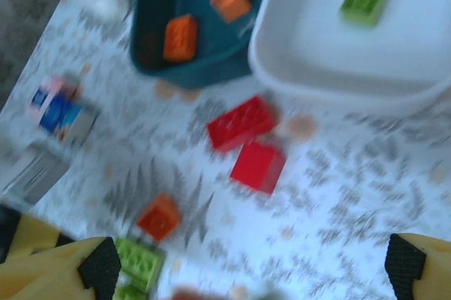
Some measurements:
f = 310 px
Imagine arms parked at each side of the frame. Which arm, right or left, would need to stretch less to reach the white container at x=391, y=68?
A) left
B) right

B

If the robot was trying to centre the white container at x=391, y=68, did its aim overshoot to the right?
A) no
B) yes

A

